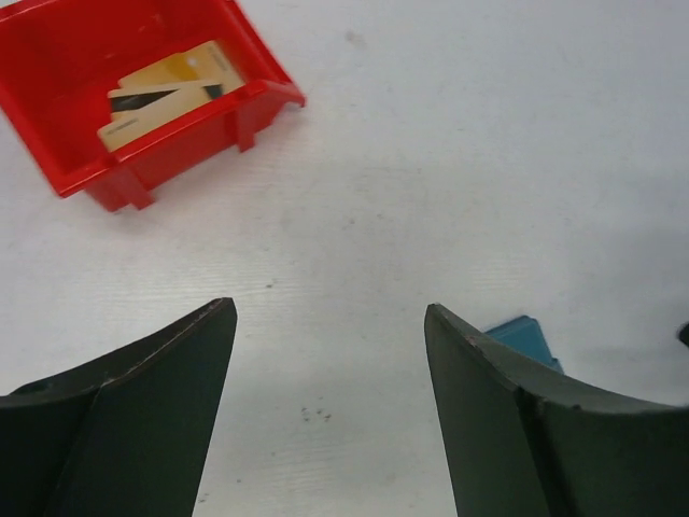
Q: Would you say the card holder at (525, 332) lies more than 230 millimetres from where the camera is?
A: yes
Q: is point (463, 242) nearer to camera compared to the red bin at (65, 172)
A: no
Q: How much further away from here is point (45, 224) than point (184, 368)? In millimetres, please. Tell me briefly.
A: Subtracting the depth of point (184, 368) from that of point (45, 224) gives 200 millimetres.
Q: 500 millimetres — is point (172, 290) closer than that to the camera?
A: yes
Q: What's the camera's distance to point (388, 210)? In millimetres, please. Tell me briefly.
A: Point (388, 210) has a depth from the camera of 358 millimetres.
